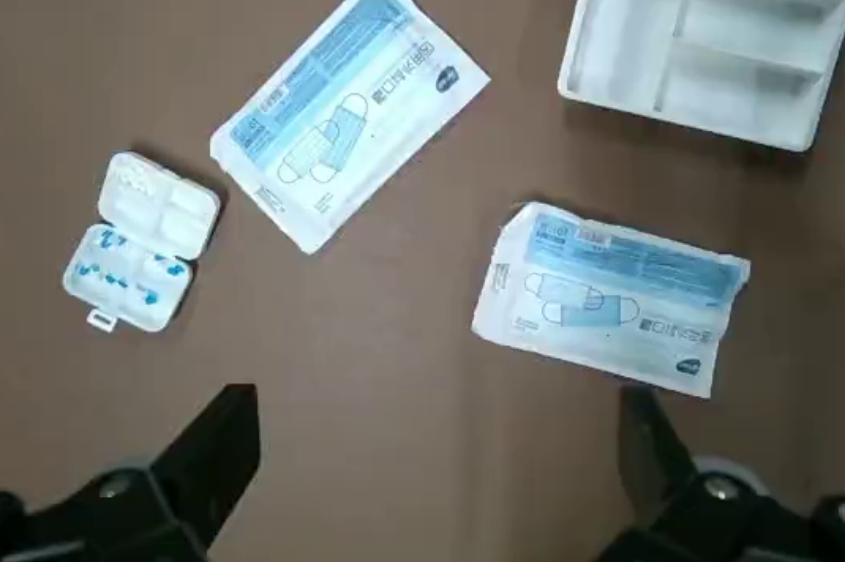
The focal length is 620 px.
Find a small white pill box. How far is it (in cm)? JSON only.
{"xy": [130, 270], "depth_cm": 60.2}
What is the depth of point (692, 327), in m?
0.594
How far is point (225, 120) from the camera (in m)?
0.591
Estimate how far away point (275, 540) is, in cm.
64.6
